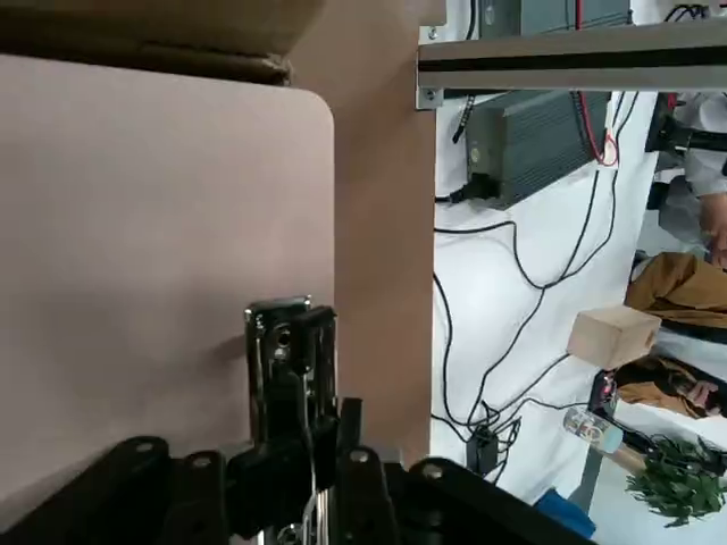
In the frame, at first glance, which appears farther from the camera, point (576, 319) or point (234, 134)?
point (576, 319)

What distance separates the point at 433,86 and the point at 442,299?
278mm

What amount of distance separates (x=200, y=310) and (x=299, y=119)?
64 millimetres

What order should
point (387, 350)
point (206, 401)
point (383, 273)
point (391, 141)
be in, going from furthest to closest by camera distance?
1. point (387, 350)
2. point (383, 273)
3. point (391, 141)
4. point (206, 401)

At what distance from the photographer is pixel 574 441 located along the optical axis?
3.912 feet

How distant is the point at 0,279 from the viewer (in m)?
0.101

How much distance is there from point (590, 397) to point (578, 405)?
0.068 meters

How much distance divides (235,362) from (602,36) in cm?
32.8

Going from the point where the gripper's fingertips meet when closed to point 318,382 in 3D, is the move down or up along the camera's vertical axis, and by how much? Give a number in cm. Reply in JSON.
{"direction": "up", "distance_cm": 2.0}

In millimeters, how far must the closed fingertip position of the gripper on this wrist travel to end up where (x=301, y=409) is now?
39

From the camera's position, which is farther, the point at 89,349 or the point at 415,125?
the point at 415,125

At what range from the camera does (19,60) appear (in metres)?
0.097

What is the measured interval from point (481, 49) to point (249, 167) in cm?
32.8

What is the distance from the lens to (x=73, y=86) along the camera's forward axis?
0.102 m

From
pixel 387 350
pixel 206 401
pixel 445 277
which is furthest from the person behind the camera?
pixel 445 277

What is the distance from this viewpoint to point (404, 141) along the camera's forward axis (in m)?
0.462

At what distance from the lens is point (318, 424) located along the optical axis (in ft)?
0.407

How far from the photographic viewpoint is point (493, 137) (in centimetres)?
50.0

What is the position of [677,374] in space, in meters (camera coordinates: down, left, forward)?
(0.315, -1.030, 1.441)

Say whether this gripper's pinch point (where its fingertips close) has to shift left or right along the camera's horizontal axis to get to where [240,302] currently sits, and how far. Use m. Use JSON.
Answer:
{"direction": "left", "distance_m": 0.030}

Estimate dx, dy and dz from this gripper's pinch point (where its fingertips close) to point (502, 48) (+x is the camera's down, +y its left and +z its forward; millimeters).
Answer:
(-241, -122, 206)

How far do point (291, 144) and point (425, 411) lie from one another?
23.20 inches

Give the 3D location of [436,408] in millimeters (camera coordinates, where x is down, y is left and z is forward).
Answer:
(201, -111, 683)

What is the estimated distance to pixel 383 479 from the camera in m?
0.097

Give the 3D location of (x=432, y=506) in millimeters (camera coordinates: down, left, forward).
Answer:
(51, -15, 98)

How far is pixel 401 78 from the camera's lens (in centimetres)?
43.2
